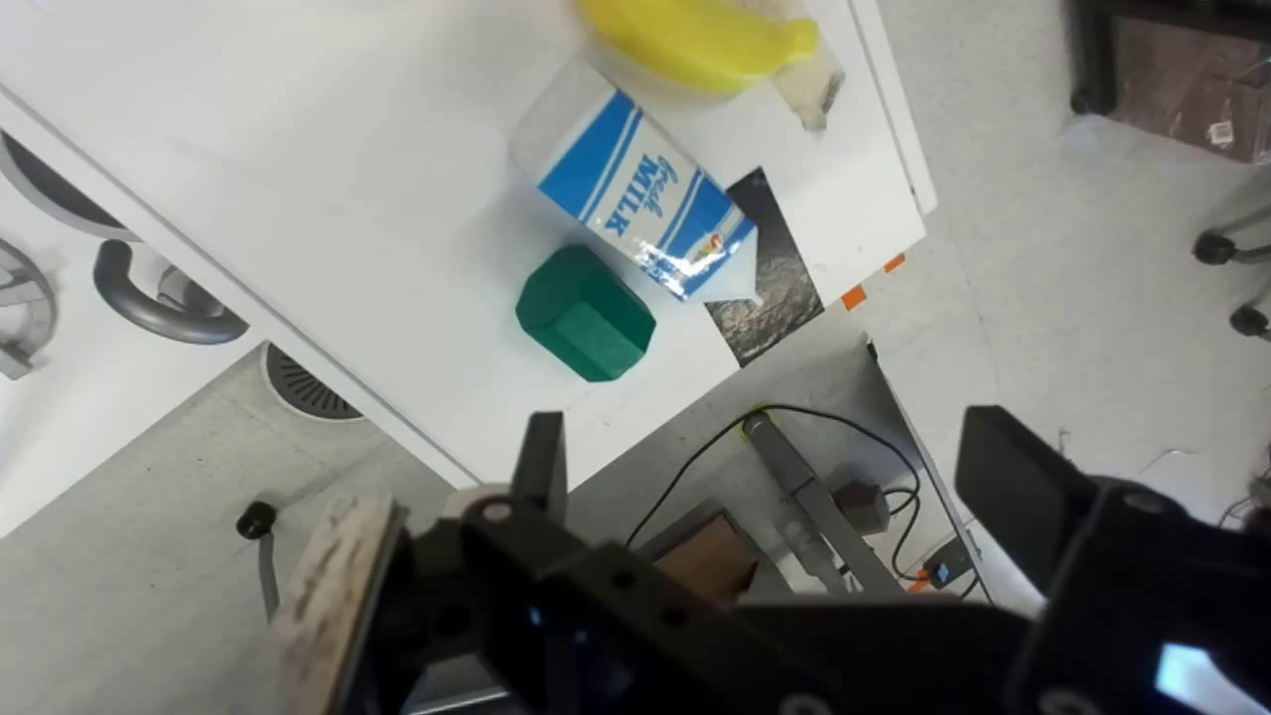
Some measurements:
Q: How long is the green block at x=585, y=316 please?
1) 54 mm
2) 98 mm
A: 1) 54 mm
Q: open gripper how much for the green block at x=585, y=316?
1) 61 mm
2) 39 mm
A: 2) 39 mm
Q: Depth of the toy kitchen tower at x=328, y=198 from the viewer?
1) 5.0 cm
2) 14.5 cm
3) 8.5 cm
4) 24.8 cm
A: 4) 24.8 cm
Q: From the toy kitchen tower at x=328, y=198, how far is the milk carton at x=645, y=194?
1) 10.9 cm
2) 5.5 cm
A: 1) 10.9 cm
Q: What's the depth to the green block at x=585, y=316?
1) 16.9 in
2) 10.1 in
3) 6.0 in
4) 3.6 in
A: 2) 10.1 in
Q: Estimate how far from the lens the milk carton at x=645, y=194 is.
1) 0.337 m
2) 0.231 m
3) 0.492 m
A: 2) 0.231 m
